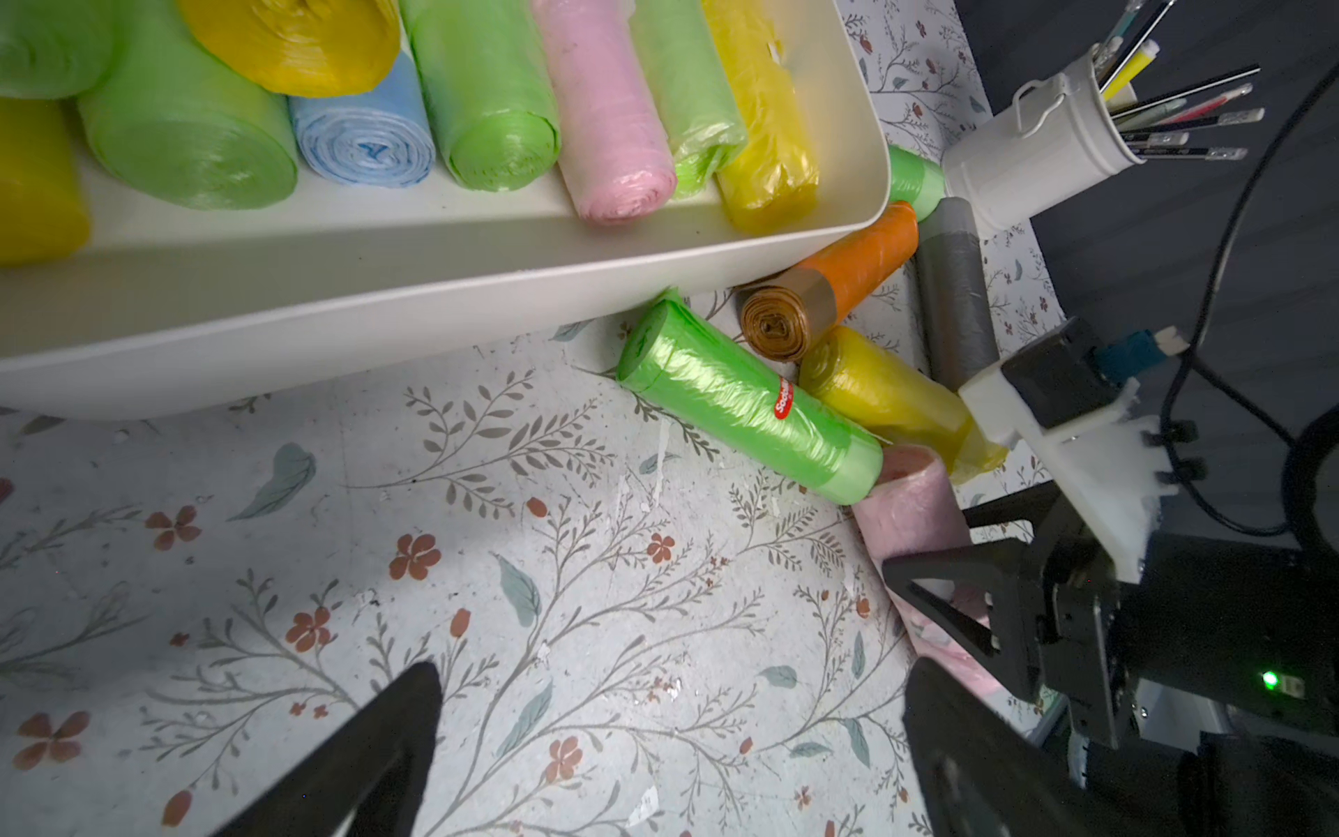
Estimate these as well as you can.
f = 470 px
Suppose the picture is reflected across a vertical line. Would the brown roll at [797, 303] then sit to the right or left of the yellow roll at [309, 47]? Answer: Left
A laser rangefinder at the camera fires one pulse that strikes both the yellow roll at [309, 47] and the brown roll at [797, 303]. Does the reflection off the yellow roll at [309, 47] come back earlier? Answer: Yes
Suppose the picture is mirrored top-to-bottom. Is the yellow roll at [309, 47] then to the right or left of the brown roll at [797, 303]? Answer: Left
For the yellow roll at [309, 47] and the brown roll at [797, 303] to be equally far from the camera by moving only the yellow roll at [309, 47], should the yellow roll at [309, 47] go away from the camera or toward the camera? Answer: Away from the camera
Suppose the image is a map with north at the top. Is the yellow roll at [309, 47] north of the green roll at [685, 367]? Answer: Yes
